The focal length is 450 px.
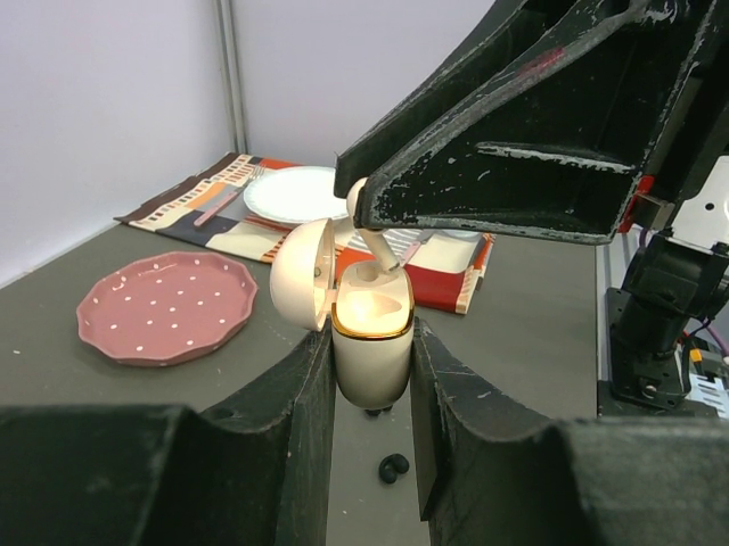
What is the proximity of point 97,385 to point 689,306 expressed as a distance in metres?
0.59

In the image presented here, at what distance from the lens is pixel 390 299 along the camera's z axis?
12.3 centimetres

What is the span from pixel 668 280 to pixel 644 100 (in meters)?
0.38

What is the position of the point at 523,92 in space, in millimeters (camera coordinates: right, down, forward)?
(41, -48, 118)

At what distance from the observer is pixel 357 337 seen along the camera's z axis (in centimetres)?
11.2

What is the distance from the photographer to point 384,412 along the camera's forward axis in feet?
1.43

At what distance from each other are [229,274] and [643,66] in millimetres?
531

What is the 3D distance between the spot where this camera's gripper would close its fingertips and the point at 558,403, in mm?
377

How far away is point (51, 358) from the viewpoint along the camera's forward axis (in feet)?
1.53

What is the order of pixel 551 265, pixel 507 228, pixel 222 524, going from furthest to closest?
pixel 551 265
pixel 507 228
pixel 222 524

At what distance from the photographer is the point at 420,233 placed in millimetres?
702

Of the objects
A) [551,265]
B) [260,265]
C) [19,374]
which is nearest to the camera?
[19,374]

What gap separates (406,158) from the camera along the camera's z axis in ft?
0.39

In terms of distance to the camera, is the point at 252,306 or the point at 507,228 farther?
the point at 252,306

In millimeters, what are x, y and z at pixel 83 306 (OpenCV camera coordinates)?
(-326, 37, 502)

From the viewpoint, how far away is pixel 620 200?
0.432 feet

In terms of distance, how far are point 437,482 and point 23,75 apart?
2.297 ft

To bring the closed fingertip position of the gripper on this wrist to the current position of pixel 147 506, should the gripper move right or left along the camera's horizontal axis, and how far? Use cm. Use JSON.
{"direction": "left", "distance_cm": 1.7}

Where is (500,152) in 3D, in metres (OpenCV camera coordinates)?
(0.036, -0.034, 0.123)

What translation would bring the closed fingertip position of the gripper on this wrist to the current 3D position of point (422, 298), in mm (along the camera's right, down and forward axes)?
(64, 12, 415)

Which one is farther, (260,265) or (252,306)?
(260,265)

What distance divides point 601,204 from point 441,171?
0.177 feet

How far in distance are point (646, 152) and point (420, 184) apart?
0.211 ft

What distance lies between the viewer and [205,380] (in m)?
0.45

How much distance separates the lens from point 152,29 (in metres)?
0.69

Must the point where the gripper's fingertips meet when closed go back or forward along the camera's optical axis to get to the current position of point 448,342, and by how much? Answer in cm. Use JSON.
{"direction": "forward", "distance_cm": 36.8}

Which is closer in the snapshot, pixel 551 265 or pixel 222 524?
pixel 222 524
